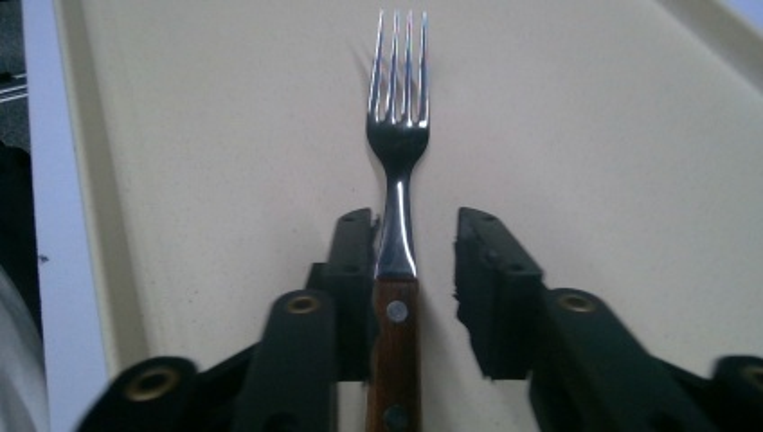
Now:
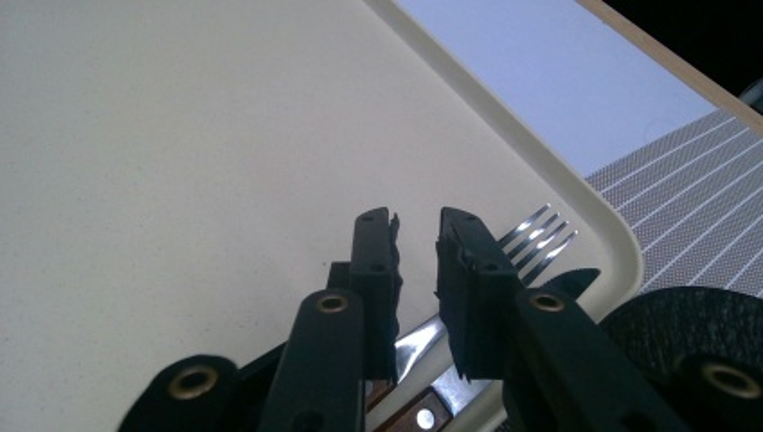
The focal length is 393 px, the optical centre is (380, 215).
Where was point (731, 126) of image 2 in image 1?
out of view
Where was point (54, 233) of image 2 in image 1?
[274, 273]
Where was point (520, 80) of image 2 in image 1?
out of view
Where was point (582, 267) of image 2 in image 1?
out of view
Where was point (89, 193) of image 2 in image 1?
[304, 222]
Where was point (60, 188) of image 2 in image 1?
[274, 214]
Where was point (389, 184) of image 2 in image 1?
[663, 223]
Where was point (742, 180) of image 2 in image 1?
out of view
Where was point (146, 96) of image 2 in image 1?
[351, 93]
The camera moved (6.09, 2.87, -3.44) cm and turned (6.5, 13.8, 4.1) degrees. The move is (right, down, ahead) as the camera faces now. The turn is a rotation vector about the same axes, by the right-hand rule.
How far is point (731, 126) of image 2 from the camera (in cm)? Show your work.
In image 1: out of view, so can't triangulate
Estimated depth ~ 30.1 cm
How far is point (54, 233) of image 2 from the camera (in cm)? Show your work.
In image 1: (274, 273)
Lens distortion: small
With the camera's turn undone = (274, 273) rotated by (-6.5, -13.8, -4.1) degrees = (166, 340)
Parallax in x = 166 - 54 = 112 px
Pixels from centre = 166 - 380 = -214 px
Depth = (focal length * move right - pixels from centre * move ahead) / parallax = (393 * 6.09 - (-214) * (-3.44)) / 112 = (2393.37 - 736.16) / 112 = 1657.21 / 112 = 14.8 cm
